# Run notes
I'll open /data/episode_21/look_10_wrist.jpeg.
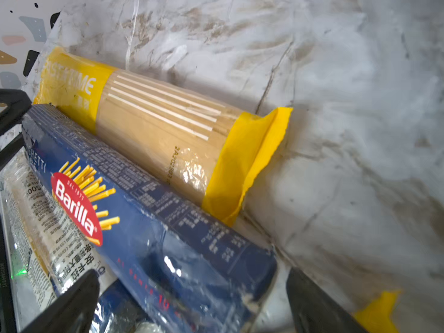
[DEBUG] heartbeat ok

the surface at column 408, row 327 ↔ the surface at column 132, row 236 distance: 0.13 metres
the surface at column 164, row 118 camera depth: 0.14 metres
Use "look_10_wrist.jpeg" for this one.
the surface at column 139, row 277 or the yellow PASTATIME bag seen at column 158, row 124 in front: the surface at column 139, row 277
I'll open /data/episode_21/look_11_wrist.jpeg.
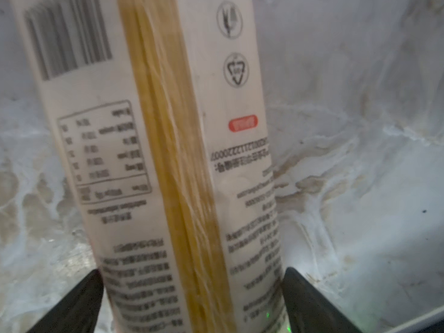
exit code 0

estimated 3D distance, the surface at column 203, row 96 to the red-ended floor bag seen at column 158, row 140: 0.02 metres
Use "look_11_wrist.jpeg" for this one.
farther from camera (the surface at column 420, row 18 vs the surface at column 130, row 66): the surface at column 420, row 18
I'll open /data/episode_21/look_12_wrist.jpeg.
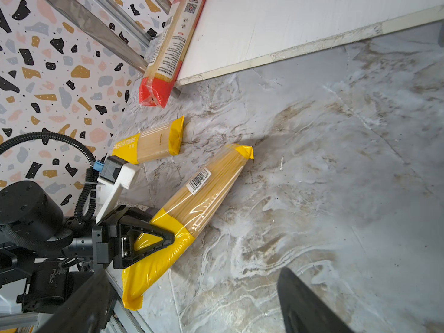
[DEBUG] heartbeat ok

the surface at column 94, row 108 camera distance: 0.68 metres
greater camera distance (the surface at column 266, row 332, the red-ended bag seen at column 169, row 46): the red-ended bag seen at column 169, row 46
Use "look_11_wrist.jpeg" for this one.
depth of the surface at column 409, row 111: 0.13 metres
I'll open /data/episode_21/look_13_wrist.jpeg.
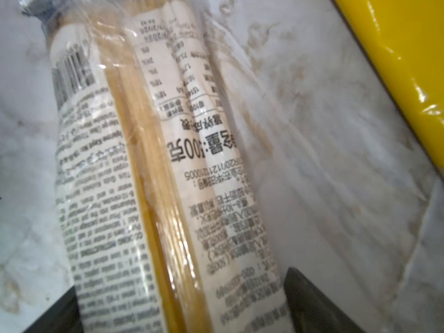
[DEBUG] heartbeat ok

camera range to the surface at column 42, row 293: 0.09 metres
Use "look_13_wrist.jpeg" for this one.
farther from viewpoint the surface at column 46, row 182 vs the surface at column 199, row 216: the surface at column 46, row 182
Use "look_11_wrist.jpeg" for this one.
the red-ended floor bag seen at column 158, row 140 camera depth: 0.07 metres
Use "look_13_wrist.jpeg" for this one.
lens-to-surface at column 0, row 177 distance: 0.09 metres
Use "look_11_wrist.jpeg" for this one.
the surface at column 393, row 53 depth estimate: 0.12 metres
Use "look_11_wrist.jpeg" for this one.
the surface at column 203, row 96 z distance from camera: 0.07 metres
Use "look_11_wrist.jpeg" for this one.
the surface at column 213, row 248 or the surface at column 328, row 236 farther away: the surface at column 328, row 236
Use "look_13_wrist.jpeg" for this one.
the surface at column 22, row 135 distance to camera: 0.10 metres
